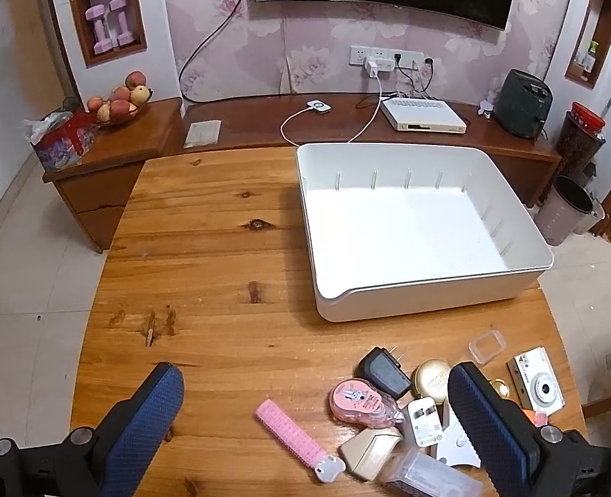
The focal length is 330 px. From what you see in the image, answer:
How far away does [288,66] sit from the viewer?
1.234 metres

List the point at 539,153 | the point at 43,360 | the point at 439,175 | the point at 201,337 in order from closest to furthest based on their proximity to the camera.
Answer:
the point at 201,337, the point at 439,175, the point at 43,360, the point at 539,153

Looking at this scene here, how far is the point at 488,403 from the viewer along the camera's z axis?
0.251 feet

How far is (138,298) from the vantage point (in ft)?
1.256

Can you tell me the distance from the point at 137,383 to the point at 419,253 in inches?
15.65

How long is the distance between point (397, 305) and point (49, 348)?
51.97 inches

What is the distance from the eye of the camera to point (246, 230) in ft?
1.493

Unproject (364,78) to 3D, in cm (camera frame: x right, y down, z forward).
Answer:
(25.4, -75.7, 130.0)

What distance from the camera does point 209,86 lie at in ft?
4.117

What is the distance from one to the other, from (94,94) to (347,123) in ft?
3.454

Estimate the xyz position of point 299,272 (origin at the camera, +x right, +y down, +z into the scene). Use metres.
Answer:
(-0.008, 0.030, 0.412)

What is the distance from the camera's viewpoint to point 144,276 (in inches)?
15.89

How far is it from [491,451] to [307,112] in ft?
4.273

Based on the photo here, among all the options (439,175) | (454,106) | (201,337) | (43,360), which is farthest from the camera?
(454,106)

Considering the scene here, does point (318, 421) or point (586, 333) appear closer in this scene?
point (318, 421)

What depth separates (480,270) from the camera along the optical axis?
41.7 centimetres

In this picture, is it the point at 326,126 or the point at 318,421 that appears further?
the point at 326,126

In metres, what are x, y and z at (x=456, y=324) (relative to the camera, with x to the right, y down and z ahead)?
(0.187, 0.092, 0.367)

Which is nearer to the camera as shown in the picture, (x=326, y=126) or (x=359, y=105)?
(x=326, y=126)

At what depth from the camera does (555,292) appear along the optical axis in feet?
3.736

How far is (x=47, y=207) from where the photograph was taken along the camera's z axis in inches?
57.23

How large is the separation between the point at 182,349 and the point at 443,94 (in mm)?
1564

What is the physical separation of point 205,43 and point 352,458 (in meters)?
1.398
